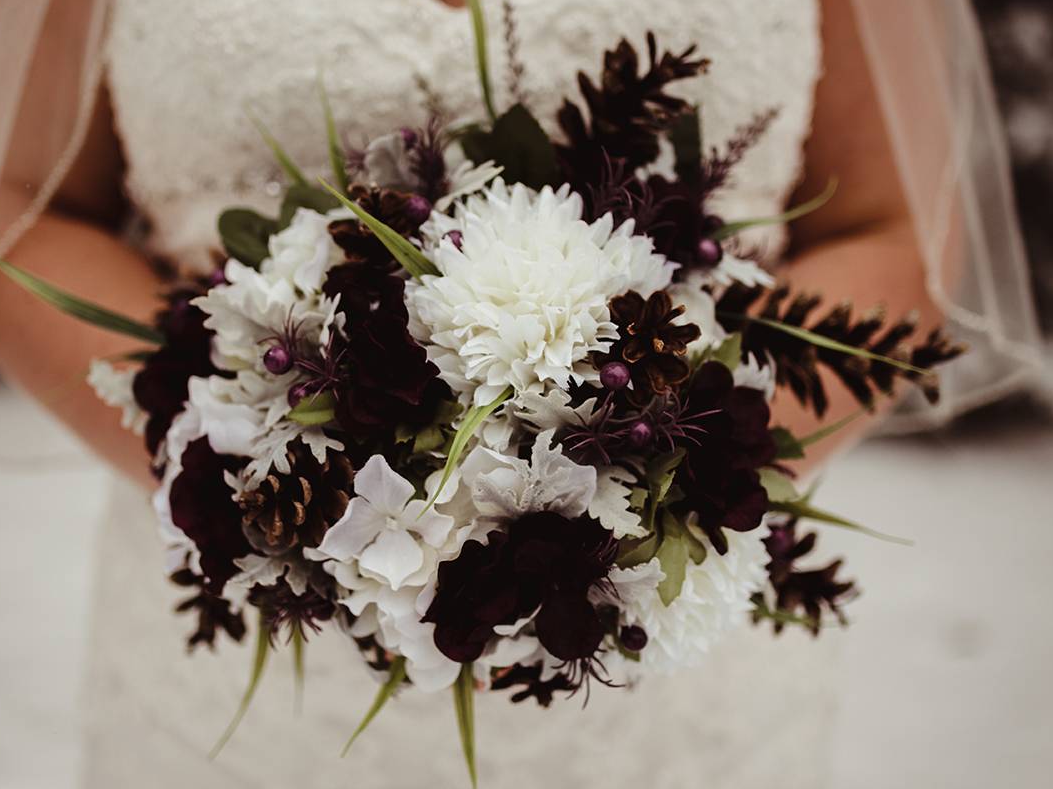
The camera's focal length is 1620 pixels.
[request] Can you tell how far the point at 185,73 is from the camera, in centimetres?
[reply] 100 cm.
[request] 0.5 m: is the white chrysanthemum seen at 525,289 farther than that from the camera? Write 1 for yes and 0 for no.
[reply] 1
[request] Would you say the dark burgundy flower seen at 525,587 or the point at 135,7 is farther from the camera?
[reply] The point at 135,7.
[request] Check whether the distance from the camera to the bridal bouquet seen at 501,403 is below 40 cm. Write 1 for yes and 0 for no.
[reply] 0
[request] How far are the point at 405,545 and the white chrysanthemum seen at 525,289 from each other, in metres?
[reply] 0.12 m.
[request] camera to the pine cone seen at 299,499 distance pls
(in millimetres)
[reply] 716 mm.
